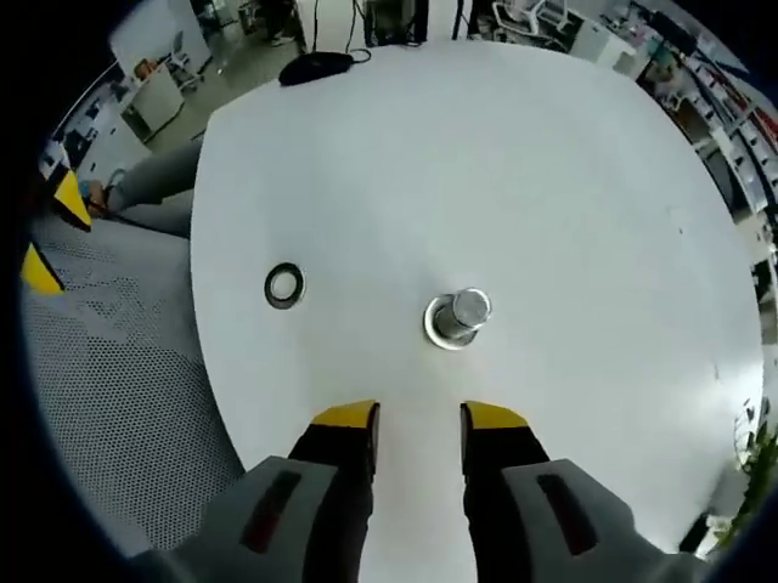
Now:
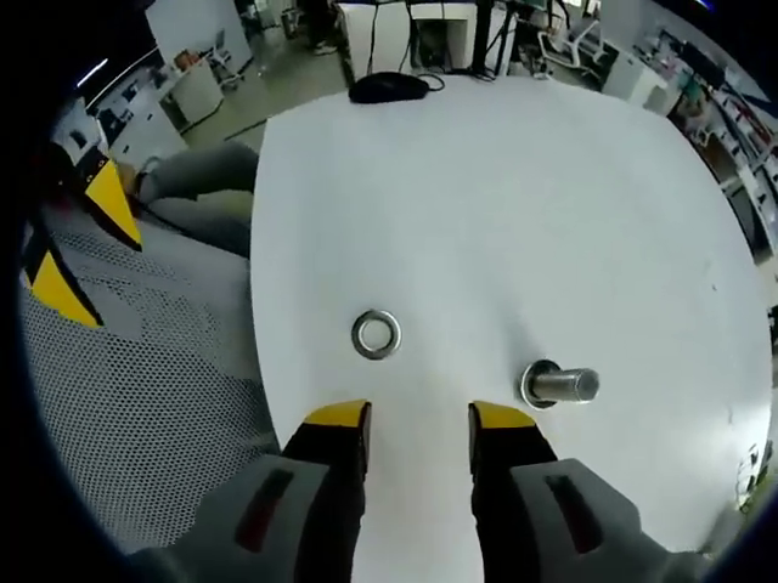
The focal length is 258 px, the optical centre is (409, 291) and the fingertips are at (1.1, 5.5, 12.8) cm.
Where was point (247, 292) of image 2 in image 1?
[188, 271]
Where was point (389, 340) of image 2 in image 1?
[294, 290]
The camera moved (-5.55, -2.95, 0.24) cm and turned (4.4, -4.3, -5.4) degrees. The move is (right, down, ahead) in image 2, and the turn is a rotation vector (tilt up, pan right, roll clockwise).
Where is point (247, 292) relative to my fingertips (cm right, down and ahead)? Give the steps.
Same point in image 1: (188, 271)
Lens distortion: too large to triangulate
Depth by eye ≈ 20.4 cm
Right of the camera ≈ -15.0 cm
Down from the camera ≈ 0.1 cm
From the fingertips = (right, down, depth) - fingertips = (-15.0, 0.1, 20.4) - (1.1, 5.5, 12.8) = (-16.1, -5.4, 7.6) cm
Between the fingers? no
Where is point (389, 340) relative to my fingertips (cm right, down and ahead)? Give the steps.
Same point in image 1: (294, 290)
Lens distortion: too large to triangulate
Depth by eye ≈ 18.3 cm
Right of the camera = (x - centre x) × depth / focal length = (389 - 409) × 18.3 / 258 = -1.4 cm
Down from the camera = (y - centre y) × depth / focal length = (340 - 291) × 18.3 / 258 = 3.5 cm
From the fingertips = (right, down, depth) - fingertips = (-1.4, 3.5, 18.3) - (1.1, 5.5, 12.8) = (-2.5, -2.0, 5.5) cm
Between the fingers? no
